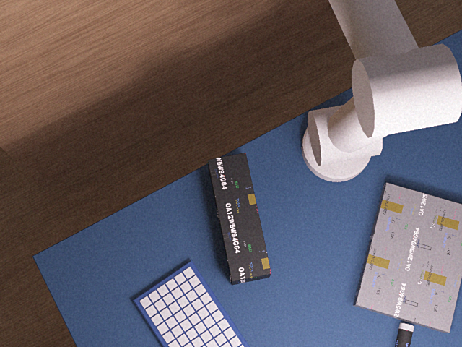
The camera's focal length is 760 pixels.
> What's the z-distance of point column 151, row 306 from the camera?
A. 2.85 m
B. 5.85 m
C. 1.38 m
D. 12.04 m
C
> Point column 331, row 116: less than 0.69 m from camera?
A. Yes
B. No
B
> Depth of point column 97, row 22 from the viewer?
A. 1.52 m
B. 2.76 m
A
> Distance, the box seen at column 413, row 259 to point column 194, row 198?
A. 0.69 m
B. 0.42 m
B
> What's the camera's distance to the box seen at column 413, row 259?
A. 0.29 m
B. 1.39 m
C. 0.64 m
B
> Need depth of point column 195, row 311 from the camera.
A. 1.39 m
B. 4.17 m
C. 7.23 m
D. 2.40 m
A
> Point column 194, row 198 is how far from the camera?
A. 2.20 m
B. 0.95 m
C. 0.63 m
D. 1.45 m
D
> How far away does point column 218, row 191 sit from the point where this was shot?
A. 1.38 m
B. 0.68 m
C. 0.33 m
A
